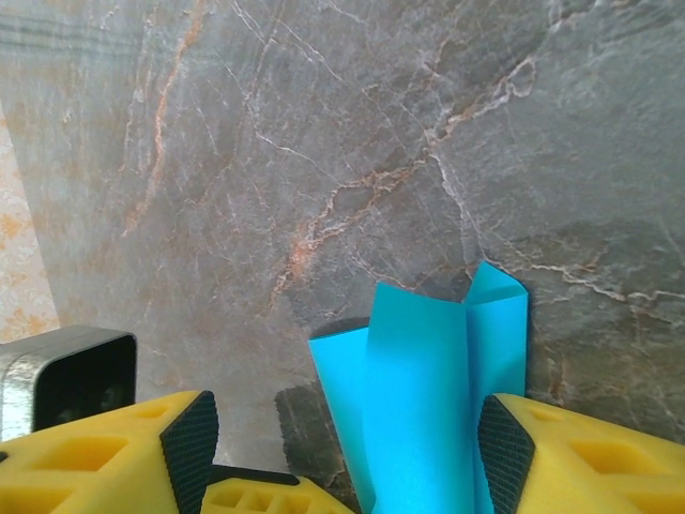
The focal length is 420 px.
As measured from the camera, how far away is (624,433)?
71 millimetres

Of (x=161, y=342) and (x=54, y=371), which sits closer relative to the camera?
(x=54, y=371)

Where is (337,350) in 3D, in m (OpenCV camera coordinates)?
(-0.003, 0.030, 0.131)

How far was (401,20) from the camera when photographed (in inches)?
3.72

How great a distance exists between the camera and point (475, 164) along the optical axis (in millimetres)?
89

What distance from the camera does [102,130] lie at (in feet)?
0.85

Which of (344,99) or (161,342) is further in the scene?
(161,342)

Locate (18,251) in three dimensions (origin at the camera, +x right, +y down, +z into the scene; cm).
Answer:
(-45.2, -0.3, 57.1)

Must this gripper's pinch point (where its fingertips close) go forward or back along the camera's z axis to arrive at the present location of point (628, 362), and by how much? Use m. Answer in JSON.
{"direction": "back", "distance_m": 0.018}

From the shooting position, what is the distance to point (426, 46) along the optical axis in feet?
0.30

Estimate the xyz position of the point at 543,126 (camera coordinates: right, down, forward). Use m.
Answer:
(0.037, -0.024, 0.078)

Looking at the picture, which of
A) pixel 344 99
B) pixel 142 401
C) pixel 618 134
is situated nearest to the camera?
pixel 618 134

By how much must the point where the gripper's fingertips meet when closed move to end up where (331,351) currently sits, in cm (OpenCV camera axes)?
(-0.5, -0.4, 4.1)

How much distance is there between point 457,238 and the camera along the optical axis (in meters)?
0.10

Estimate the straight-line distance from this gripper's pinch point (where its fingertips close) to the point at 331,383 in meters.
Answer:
0.04

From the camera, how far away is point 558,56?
74 mm

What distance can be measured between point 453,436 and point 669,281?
0.185ft

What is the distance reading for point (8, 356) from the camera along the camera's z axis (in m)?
0.12

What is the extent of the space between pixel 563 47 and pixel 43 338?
6.41 inches

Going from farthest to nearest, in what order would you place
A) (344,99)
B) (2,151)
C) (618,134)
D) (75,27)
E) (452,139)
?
(2,151) > (75,27) > (344,99) > (452,139) > (618,134)

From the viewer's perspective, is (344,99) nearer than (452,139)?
No

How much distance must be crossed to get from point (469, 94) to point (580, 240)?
3.7 cm

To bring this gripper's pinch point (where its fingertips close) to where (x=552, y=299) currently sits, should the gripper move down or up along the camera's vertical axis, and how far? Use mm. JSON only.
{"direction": "up", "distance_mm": 26}

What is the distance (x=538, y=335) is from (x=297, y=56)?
9.9cm

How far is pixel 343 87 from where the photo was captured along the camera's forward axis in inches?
4.38

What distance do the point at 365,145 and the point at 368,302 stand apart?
0.04 meters

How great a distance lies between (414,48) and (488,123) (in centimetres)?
2.5
